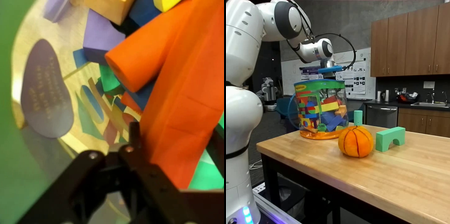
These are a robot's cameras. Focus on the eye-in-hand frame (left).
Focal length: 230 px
<question>Tell me how far into the scene the long orange block at 198,86 sits, measured from the camera. Give it in centimetres. Reply in plain English.</question>
<answer>The long orange block at 198,86 appears at a camera distance of 13.1 cm.</answer>
<question>What's the distance to the orange cylinder at 136,62 from the camera position (centimetres)? Reply in plain English.</question>
<answer>The orange cylinder at 136,62 has a depth from the camera of 16.1 cm.</answer>
<question>Determine the distance from the orange cylinder at 136,62 to the long orange block at 198,86. Give it in centimetres. Reply in plain English.</question>
<answer>Measured in 3D, the distance from the orange cylinder at 136,62 to the long orange block at 198,86 is 4.9 cm.</answer>
<question>Pick the farther one: pixel 213,171 or pixel 58,190. Reply in plain English.</question>
<answer>Measured from the camera, the farther of pixel 213,171 and pixel 58,190 is pixel 213,171.</answer>
<question>Is pixel 36,215 in front of pixel 194,143, as seen from the camera? Answer yes or no.</question>
<answer>Yes.</answer>
